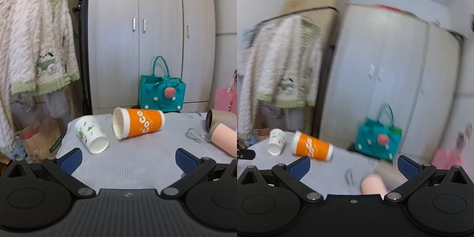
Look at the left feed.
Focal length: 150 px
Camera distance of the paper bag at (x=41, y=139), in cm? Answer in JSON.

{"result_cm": 89.3}

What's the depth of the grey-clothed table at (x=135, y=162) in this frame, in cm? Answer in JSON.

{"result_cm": 31.7}

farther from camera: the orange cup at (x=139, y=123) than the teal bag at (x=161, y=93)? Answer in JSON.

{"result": false}

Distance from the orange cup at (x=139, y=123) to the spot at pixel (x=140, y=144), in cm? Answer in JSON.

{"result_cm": 5.5}

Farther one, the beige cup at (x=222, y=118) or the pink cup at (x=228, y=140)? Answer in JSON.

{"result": "beige cup"}

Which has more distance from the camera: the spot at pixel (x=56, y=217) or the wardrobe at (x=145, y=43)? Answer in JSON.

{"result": "wardrobe at (x=145, y=43)"}

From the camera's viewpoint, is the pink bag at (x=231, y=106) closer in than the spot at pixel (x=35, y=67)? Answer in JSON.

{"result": false}

